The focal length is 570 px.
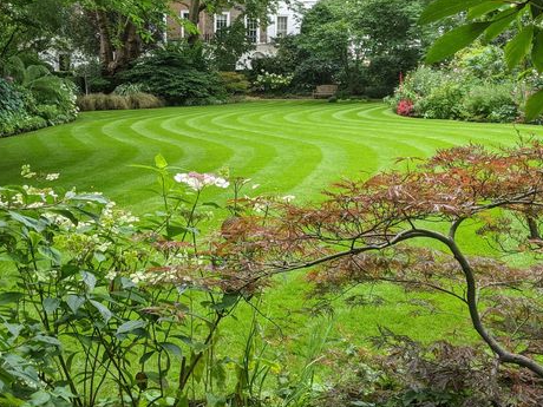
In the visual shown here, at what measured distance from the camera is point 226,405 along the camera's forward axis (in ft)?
7.61

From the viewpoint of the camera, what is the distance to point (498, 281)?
2.44 meters

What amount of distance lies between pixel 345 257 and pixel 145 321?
32.1 inches

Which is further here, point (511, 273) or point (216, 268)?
point (511, 273)

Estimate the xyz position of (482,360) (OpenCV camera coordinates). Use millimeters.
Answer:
(830, 615, 2278)

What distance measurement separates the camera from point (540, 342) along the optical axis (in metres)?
2.23

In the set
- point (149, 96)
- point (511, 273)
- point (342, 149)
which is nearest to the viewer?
point (511, 273)

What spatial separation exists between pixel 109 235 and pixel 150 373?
0.51 meters

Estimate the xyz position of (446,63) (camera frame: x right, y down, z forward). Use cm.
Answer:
(634, -509, 2017)

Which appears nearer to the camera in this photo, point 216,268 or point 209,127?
point 216,268

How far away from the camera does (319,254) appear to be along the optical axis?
6.98 feet

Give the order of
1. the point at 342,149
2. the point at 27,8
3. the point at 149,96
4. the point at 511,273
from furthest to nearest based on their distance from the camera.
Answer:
1. the point at 149,96
2. the point at 27,8
3. the point at 342,149
4. the point at 511,273

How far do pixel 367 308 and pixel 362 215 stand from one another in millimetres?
2041

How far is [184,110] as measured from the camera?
1964 cm

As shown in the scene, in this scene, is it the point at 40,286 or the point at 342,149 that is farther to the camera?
the point at 342,149

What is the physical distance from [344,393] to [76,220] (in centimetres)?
138

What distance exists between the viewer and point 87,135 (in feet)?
41.1

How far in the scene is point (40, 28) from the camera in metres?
16.3

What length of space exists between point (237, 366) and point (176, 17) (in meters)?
6.72

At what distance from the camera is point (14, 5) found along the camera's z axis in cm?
1166

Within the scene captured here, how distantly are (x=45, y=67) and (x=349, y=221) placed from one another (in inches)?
662

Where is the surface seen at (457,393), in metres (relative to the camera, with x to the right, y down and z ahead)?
(0.71, 0.72, 2.23)

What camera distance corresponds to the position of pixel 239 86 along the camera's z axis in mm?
25645
